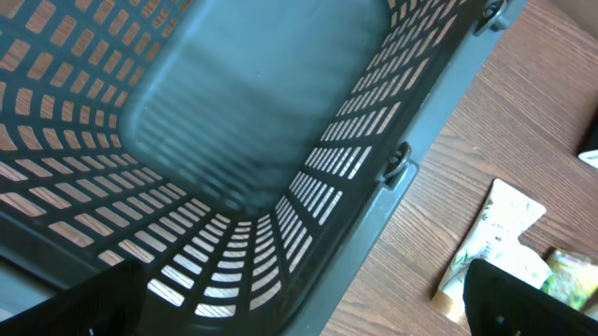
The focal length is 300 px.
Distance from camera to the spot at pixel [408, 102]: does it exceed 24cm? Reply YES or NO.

NO

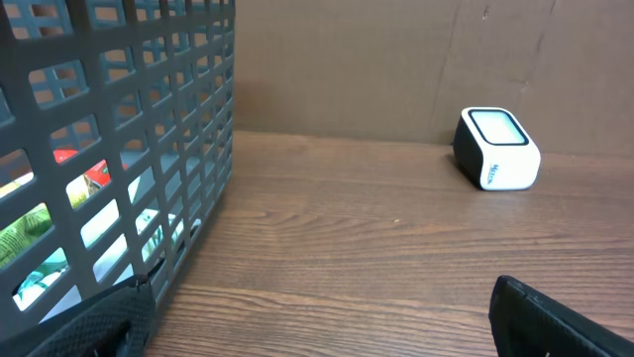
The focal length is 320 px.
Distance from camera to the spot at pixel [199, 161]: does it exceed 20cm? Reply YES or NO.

YES

